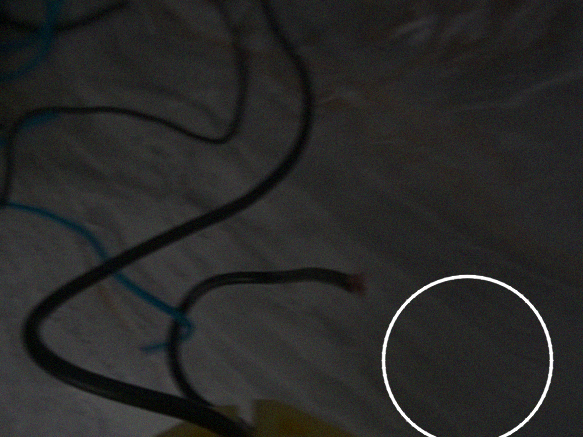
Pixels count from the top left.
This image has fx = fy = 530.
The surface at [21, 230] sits 15.5 centimeters from the camera.
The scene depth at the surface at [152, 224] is 14.7 centimeters.
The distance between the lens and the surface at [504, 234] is 12.9 centimeters.
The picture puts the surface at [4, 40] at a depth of 16.1 centimeters.
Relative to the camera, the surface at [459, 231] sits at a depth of 13.1 centimeters.
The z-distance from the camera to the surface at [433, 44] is 13.6 centimeters.
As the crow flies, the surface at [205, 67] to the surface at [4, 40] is 7.0 centimeters.
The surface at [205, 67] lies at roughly 14.8 centimeters from the camera.
